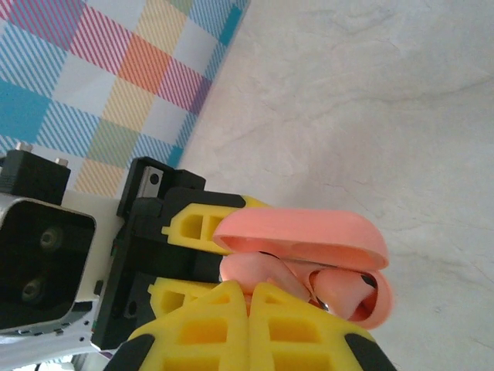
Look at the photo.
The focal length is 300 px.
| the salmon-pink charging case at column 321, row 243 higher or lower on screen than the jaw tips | Higher |
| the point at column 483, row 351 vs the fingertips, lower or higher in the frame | Lower |
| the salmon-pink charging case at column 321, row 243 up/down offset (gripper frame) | Up 0.02 m |
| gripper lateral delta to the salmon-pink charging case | Right 0.02 m |
